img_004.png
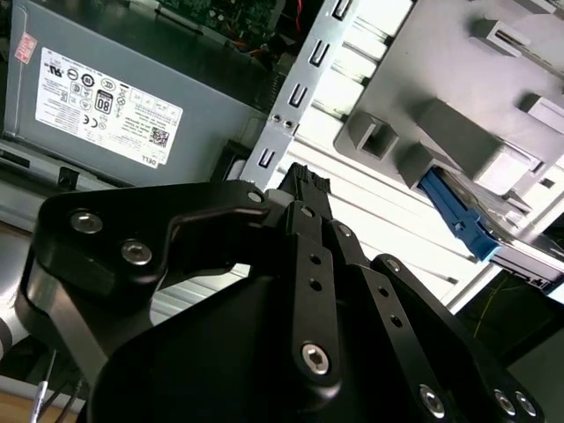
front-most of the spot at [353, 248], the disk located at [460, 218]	The spot at [353, 248]
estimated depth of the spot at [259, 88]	23.6 cm
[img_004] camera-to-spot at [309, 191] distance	14.1 cm
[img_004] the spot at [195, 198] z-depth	9.7 cm
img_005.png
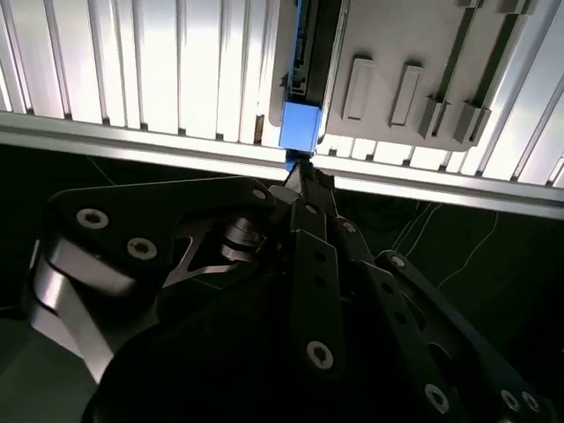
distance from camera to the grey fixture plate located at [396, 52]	30.7 cm
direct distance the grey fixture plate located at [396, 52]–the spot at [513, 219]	134.0 cm
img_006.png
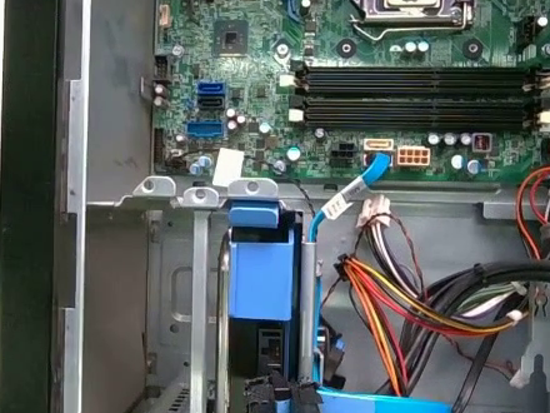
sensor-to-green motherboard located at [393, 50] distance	30.6 cm
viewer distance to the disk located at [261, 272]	16.7 cm
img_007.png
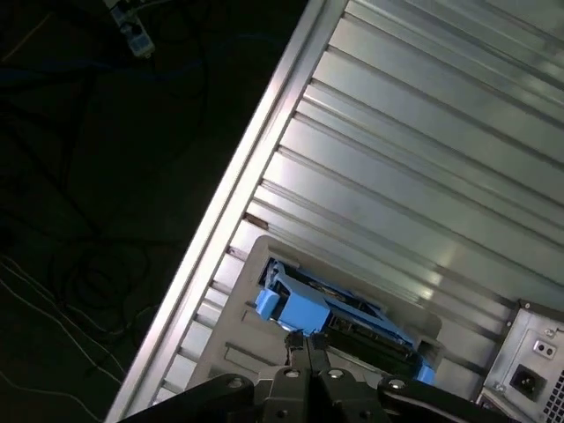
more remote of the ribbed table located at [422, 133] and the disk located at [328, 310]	The ribbed table
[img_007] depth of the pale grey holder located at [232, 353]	35.0 cm
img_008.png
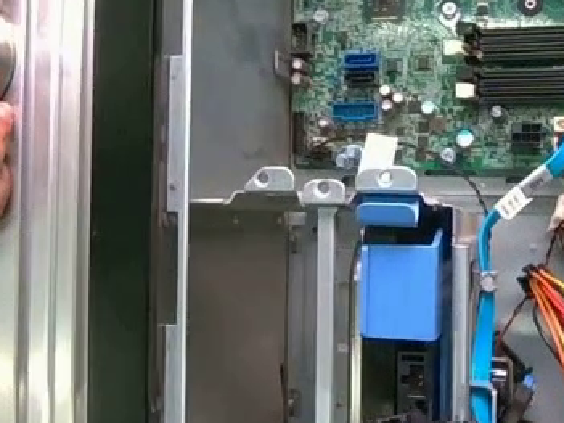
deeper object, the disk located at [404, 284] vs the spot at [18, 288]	The spot at [18, 288]
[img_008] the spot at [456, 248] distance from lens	17.7 cm
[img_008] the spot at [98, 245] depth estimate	18.6 cm
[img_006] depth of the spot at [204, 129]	30.6 cm
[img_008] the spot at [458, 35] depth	30.1 cm
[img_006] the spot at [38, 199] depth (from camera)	15.4 cm
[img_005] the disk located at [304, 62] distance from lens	18.0 cm
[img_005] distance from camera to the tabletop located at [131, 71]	33.3 cm
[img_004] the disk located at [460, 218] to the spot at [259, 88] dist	17.8 cm
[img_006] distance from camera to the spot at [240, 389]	17.2 cm
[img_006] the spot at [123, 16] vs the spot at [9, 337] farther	The spot at [123, 16]
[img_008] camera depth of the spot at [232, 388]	26.7 cm
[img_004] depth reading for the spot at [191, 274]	10.0 cm
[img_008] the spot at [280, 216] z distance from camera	32.9 cm
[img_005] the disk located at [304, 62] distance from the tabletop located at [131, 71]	22.5 cm
